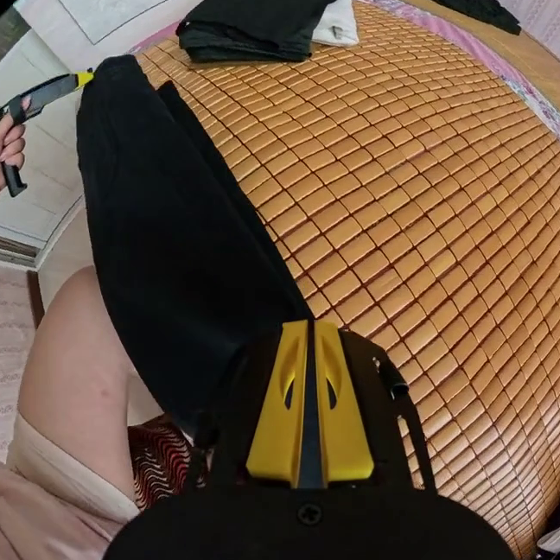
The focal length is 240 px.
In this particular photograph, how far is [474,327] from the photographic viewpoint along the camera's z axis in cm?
21.2

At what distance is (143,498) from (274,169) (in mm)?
541

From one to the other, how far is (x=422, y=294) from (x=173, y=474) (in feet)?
1.738

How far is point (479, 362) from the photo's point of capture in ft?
0.658

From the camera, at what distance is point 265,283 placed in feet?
0.839

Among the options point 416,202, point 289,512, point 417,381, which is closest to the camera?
point 289,512

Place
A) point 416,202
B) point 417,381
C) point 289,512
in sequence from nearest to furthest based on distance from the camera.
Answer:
point 289,512
point 417,381
point 416,202

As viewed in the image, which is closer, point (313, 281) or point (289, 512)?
point (289, 512)

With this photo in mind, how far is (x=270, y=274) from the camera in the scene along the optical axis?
25.7 cm

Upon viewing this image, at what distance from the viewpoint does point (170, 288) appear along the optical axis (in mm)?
273

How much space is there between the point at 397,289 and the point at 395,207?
9.8cm

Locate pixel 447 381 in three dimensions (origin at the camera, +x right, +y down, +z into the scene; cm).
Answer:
(17.7, 10.2, 20.1)

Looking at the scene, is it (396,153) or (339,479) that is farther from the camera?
(396,153)

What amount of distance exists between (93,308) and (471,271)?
0.503 metres

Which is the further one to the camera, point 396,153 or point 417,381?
point 396,153

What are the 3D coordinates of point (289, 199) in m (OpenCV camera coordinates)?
(0.010, -0.093, 0.276)

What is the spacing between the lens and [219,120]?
0.329 meters

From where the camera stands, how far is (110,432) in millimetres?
251

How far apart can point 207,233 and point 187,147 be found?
5.83 inches

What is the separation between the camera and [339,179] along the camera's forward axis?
27.7 centimetres

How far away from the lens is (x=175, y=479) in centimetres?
34.7

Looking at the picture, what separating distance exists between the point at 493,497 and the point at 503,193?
42.6 centimetres

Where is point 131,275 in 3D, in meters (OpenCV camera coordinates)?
(-0.189, -0.012, 0.284)
